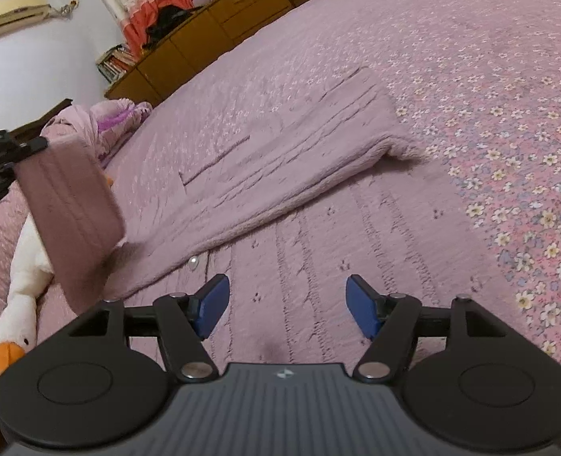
Which is nearest the camera out of the pearl button seen at (194, 261) and the spot at (484, 190)? Reply in plain English. -> The spot at (484, 190), I think.
Along the viewing direction, how far away is the spot at (466, 245)? Reply in plain English. -> About 6.1 inches from the camera.
Tell me if the knit cardigan seen at (299, 168) is farther away than the floral bedspread seen at (528, 120). Yes or no? -> yes
Which one is closer up, the spot at (395, 186) or the spot at (332, 332)? Reply in plain English. -> The closer one is the spot at (332, 332).
Could you work out the distance between the floral bedspread seen at (528, 120) and the knit cardigan seen at (299, 168)? Reply in plain English. -> ~8.7 inches
Is the spot at (198, 55) less than 210 inches away from where the picture was taken? Yes or no? -> yes
Give an estimate of the distance between the spot at (198, 55) and the pearl button seen at (194, 261). Reply in plain English. -> Close to 98.7 inches.
